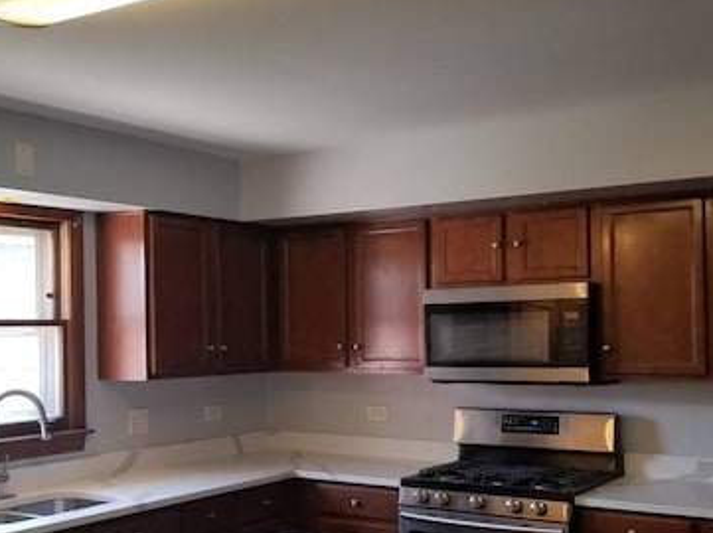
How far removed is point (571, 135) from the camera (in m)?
3.76

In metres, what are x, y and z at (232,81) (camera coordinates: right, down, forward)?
(-0.42, -0.61, 3.12)

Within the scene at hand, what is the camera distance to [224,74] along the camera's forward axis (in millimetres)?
3023

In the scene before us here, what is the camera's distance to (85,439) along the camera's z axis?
3.97m

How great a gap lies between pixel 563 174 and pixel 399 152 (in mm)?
760

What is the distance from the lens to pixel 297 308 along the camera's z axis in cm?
467

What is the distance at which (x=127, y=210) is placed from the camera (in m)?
4.04

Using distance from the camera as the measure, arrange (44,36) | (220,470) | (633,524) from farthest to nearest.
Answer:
(220,470), (633,524), (44,36)

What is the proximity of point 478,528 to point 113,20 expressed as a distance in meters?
2.37

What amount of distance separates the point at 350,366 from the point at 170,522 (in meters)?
1.28

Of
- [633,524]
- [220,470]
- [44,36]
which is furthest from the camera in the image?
[220,470]

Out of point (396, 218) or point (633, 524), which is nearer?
point (633, 524)

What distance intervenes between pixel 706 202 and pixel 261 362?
85.4 inches

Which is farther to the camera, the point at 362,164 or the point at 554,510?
the point at 362,164

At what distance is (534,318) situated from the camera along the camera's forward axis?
392 cm

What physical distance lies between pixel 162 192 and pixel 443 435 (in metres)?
1.77

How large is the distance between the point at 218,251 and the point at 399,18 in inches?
83.2

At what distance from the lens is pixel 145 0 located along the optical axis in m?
2.34

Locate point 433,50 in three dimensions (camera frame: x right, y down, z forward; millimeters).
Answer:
(228, -646, 2849)

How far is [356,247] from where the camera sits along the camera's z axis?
14.9 feet

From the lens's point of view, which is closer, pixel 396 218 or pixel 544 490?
pixel 544 490

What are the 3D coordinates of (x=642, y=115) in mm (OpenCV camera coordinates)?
(1079, -567, 3620)

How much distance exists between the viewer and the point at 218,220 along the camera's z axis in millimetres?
4444
